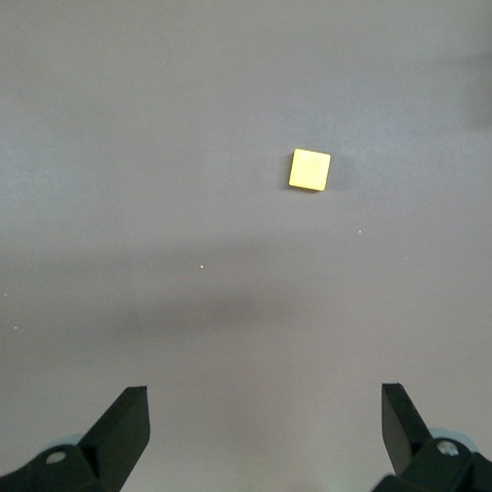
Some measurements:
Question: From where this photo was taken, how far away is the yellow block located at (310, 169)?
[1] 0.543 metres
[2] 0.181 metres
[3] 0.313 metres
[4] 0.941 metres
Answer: [1] 0.543 metres

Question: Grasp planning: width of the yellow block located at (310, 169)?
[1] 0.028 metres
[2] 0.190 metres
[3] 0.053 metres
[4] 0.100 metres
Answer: [3] 0.053 metres

